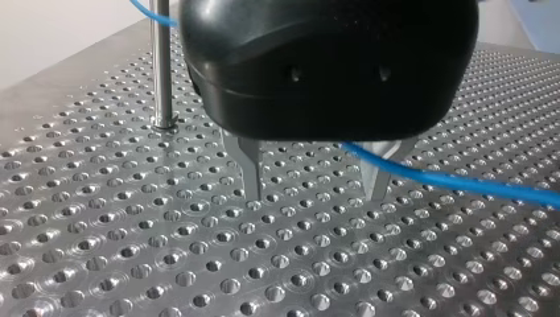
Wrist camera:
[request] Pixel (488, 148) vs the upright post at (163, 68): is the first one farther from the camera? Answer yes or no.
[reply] yes
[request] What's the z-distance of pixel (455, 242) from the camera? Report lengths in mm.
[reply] 224 millimetres
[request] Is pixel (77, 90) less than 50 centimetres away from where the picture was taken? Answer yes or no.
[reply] yes
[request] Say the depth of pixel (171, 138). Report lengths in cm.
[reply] 28.2 centimetres
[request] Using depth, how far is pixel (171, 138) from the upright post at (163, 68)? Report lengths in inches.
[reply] 1.9 inches
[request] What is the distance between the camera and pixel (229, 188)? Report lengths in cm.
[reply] 24.1 centimetres
